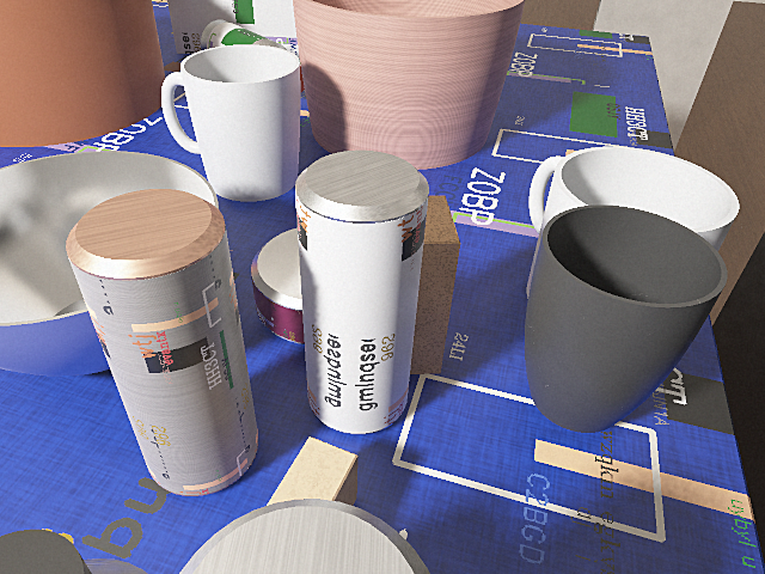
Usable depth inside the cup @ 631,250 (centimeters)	9.3 centimetres
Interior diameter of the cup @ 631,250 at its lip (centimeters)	7.1 centimetres
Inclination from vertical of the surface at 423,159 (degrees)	8°
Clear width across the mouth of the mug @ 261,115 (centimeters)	8.3 centimetres
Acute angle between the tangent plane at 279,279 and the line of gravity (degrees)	90°
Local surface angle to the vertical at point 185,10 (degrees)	0°
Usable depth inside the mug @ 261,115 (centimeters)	9.3 centimetres
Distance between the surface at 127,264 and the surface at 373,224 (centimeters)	8.4 centimetres
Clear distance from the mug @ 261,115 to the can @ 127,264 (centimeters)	20.4 centimetres
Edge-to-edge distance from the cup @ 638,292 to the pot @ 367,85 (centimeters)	21.6 centimetres
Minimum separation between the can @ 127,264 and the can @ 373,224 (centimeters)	2.9 centimetres
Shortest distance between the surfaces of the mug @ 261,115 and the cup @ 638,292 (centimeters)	23.3 centimetres
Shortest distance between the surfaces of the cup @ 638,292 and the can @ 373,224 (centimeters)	5.4 centimetres
